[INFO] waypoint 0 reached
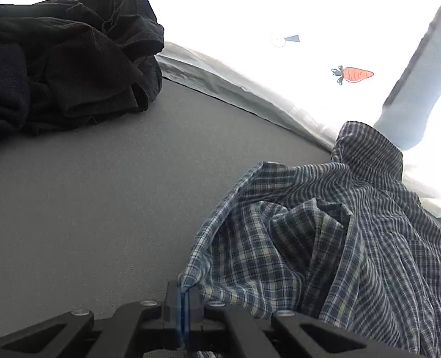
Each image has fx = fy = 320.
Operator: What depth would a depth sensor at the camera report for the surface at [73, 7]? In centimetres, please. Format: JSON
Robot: {"result_cm": 37}
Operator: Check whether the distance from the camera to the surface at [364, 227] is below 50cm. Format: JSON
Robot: {"result": true}
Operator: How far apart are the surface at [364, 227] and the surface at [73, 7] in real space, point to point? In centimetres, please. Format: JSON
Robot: {"result_cm": 49}
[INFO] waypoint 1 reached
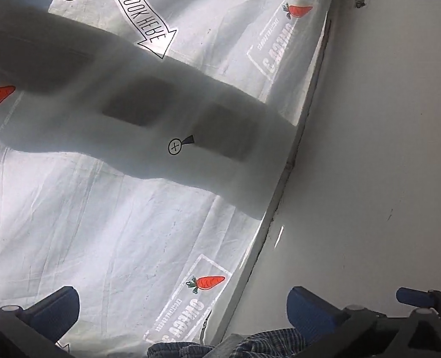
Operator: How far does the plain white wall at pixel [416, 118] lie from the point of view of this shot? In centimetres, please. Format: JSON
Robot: {"result_cm": 43}
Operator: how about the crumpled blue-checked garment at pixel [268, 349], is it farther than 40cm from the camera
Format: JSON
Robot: {"result": false}
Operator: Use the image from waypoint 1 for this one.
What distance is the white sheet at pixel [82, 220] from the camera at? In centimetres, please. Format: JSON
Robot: {"result_cm": 44}
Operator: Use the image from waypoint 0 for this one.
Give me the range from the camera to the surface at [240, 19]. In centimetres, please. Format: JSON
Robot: {"result_cm": 49}
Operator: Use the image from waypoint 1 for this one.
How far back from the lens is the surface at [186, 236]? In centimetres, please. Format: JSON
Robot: {"result_cm": 55}
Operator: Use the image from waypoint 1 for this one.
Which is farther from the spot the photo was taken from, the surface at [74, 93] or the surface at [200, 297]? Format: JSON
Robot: {"result": "surface at [200, 297]"}
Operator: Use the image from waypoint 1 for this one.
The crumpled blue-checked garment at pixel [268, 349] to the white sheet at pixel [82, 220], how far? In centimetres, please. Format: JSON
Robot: {"result_cm": 32}
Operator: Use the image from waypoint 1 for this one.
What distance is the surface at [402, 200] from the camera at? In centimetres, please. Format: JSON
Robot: {"result_cm": 42}
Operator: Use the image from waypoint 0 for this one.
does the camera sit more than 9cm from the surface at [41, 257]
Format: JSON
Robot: {"result": true}
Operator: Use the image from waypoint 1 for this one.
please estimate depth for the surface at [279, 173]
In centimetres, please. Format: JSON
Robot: {"result_cm": 59}
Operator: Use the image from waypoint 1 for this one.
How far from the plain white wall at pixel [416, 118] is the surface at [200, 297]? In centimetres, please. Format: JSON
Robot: {"result_cm": 50}
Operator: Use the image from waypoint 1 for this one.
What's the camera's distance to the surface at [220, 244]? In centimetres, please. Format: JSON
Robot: {"result_cm": 57}
